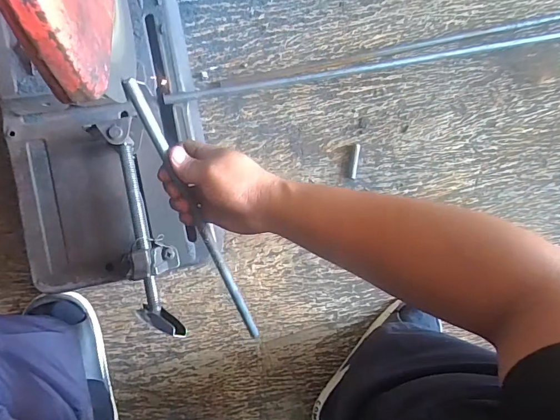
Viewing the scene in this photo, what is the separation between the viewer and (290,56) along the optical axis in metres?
0.635

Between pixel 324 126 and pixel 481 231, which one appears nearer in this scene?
pixel 481 231

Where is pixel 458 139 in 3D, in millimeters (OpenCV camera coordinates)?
(302, -120, 658)

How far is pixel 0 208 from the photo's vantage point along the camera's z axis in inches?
22.83

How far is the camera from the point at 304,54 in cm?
63.7

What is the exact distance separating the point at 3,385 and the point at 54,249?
241mm

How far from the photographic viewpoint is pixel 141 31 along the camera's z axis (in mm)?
546

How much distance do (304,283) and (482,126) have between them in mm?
401

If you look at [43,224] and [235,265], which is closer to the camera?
[43,224]

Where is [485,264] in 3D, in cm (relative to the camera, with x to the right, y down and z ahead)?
(13.4, 3.5, 25.3)

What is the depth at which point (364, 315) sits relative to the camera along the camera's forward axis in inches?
25.39

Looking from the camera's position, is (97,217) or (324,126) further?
(324,126)

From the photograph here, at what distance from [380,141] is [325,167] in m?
0.104

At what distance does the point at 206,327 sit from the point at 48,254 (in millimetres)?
250

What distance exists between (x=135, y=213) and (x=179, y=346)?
0.235 metres

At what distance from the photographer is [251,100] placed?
62.8 cm

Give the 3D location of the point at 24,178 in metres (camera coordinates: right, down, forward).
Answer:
(-0.344, -0.042, 0.524)

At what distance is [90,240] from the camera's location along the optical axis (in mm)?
535

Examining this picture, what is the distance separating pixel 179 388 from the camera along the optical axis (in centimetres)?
60.4

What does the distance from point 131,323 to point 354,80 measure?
529 millimetres

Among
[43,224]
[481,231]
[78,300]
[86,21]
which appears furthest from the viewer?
[78,300]

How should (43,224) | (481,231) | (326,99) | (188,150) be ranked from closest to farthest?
(481,231)
(188,150)
(43,224)
(326,99)

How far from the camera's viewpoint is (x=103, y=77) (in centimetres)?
21.7
